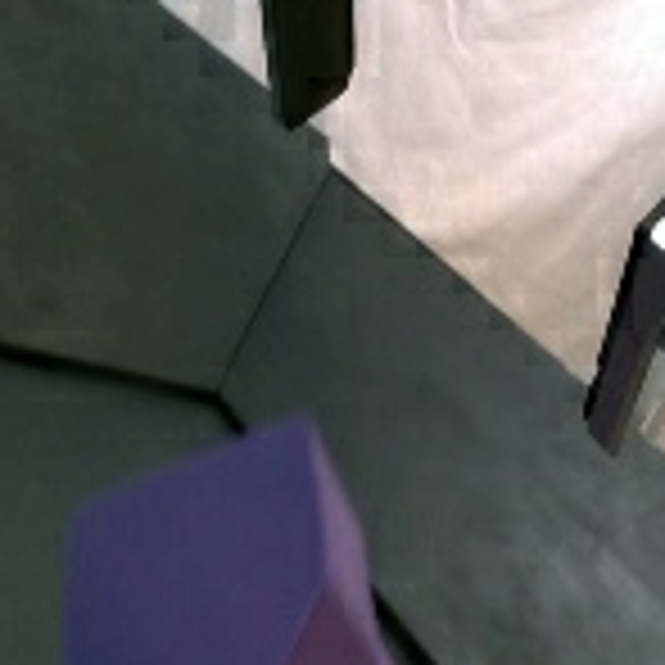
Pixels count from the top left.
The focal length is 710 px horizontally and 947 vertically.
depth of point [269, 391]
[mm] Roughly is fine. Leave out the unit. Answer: 505
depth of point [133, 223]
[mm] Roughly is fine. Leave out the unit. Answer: 468
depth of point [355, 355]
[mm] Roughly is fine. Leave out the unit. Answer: 518
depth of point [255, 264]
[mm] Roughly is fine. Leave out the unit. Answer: 556
